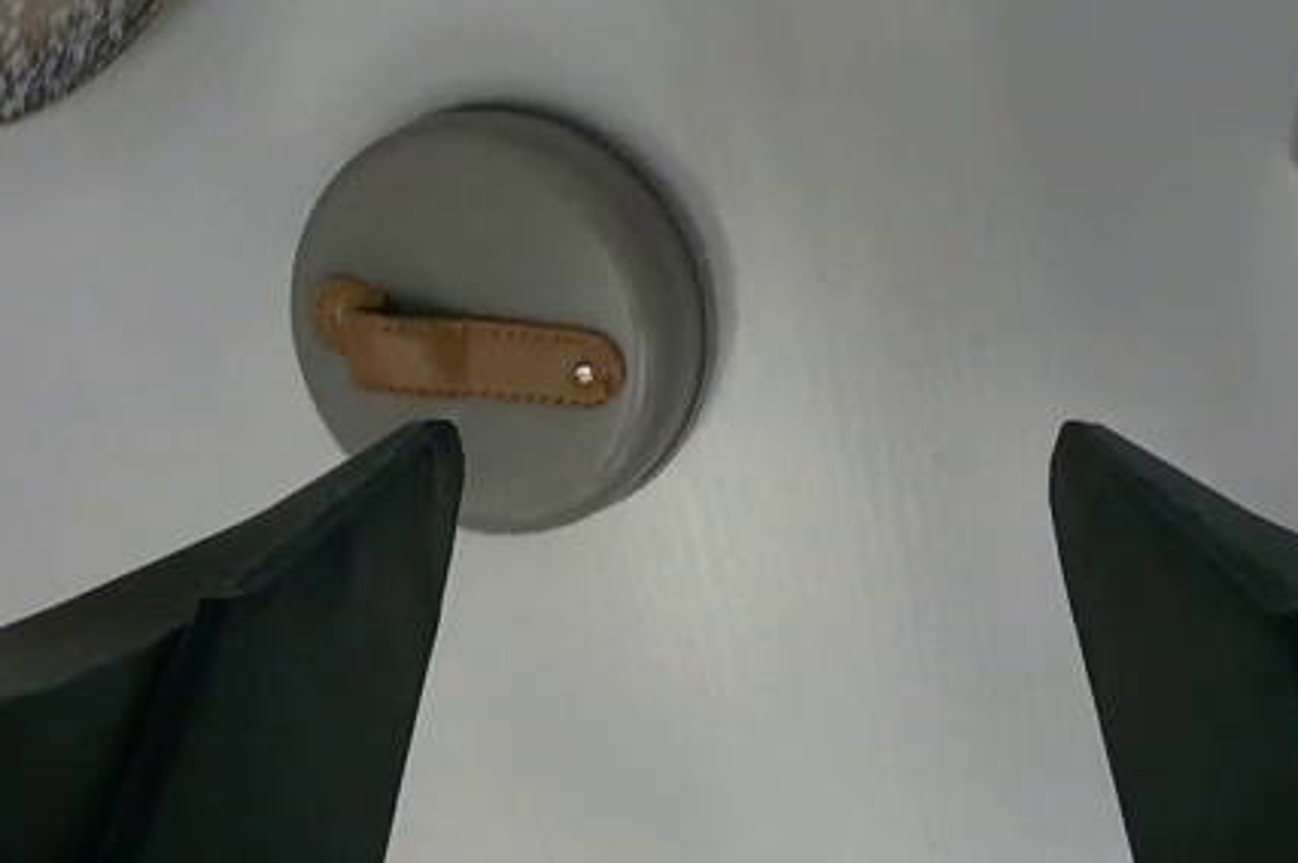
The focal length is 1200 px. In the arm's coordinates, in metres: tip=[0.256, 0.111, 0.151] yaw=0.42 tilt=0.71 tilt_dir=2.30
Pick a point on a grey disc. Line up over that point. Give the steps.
Grey disc: pixel (487, 214)
Going straight down, the gripper lands at: (910, 264)
Gap right in the image ≈ -0.096 m
Gap up in the image ≈ 0.012 m
Image right, in the arm's axes = (cos(yaw), sin(yaw)) = (cos(0.42), sin(0.42)) = (0.913, 0.408)
Image up, in the arm's axes = (-sin(yaw), cos(yaw)) = (-0.408, 0.913)
Move = gap right × image right + gap up × image up = -0.096 × (0.913, 0.408) + 0.012 × (-0.408, 0.913) = (-0.093, -0.028) m
New position = tip + move = (0.256, 0.111) + (-0.093, -0.028) = (0.163, 0.083) m
Distance to move = √((-0.093)² + (-0.028)²) = 0.097 m
Lined up already (within 0.02 m)? 0.097 ≥ 0.02, so no
